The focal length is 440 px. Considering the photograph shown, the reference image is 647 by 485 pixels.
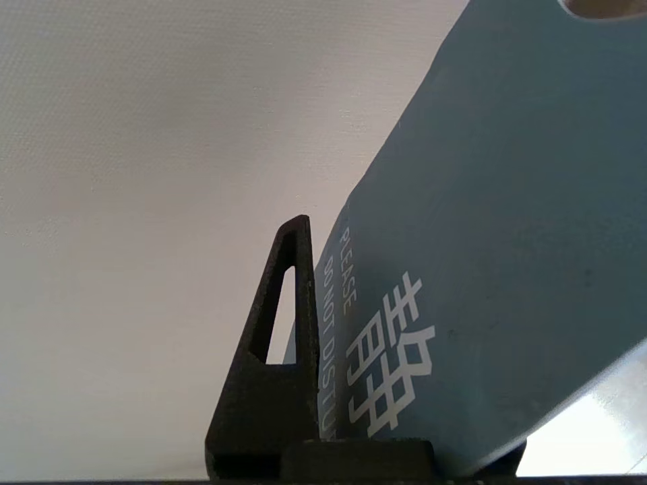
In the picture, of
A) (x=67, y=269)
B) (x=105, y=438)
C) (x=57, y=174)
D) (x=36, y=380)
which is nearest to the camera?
(x=57, y=174)

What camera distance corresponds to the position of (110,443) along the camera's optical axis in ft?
1.47

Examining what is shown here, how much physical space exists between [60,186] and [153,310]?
124 mm

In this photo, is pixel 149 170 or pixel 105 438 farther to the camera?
pixel 105 438

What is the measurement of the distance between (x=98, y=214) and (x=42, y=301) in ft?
0.30

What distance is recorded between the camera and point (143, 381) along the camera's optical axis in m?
0.39

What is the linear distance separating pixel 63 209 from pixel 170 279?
0.08 metres

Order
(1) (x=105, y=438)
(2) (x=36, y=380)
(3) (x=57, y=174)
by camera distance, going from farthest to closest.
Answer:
(1) (x=105, y=438) > (2) (x=36, y=380) > (3) (x=57, y=174)

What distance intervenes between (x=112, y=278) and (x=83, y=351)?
11.2 cm

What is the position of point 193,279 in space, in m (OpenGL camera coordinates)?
(-0.083, -0.024, -0.271)

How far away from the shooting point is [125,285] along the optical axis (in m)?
0.26

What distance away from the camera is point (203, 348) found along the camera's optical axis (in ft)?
1.17

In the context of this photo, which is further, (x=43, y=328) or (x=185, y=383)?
(x=185, y=383)

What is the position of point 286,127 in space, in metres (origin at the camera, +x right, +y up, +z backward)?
(-0.018, 0.052, -0.200)

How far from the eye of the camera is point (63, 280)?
0.795 ft

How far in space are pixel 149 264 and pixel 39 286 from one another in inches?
2.57

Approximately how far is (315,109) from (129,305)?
0.18m

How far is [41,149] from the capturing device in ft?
0.59

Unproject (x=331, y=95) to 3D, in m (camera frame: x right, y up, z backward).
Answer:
(0.003, 0.065, -0.196)

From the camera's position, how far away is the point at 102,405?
417 millimetres

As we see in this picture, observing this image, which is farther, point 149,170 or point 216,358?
point 216,358

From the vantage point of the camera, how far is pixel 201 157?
0.661ft

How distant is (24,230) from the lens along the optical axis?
202mm
